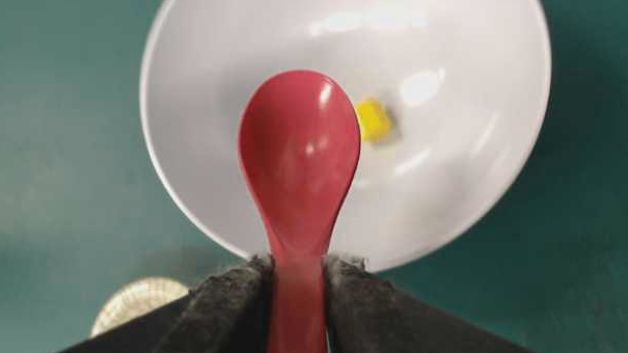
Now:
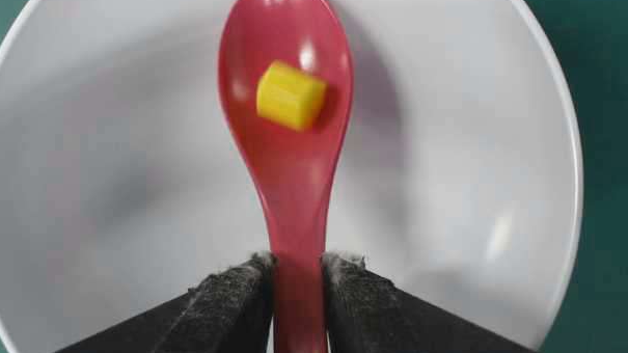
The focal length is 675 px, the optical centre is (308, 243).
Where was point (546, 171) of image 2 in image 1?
[525, 63]
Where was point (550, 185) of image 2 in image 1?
[528, 70]
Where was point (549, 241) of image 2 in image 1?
[525, 105]
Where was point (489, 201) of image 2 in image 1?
[490, 100]
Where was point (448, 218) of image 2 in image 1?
[463, 121]
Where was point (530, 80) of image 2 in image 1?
[516, 4]
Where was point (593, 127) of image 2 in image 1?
[578, 73]
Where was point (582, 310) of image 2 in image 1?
[568, 208]
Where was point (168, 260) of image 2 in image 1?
hidden
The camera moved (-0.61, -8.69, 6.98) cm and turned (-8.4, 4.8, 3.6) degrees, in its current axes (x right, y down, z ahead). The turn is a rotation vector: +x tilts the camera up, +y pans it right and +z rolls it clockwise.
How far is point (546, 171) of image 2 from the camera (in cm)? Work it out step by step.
Match in image 1: (525, 63)
Lens distortion: small
Corrected for the turn = (525, 63) rotated by (8.4, -4.8, -3.6) degrees = (459, -55)
Parallax in y = -55 - 171 = -226 px
Pixels from centre = -55 - 243 = -298 px
Depth = (focal length * move down - pixels from centre * move ahead) / parallax = (675 * (-8.69) - (-298) * 6.98) / (-226) = (-5865.75 - (-2080.04)) / (-226) = -3785.71 / (-226) = 16.8 cm
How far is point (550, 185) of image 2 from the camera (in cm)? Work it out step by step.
Match in image 1: (528, 70)
Lens distortion: small
Corrected for the turn = (528, 70) rotated by (8.4, -4.8, -3.6) degrees = (462, -47)
Parallax in y = -47 - 185 = -232 px
Pixels from centre = -47 - 243 = -290 px
Depth = (focal length * move down - pixels from centre * move ahead) / parallax = (675 * (-8.69) - (-290) * 6.98) / (-232) = (-5865.75 - (-2024.2)) / (-232) = -3841.55 / (-232) = 16.6 cm
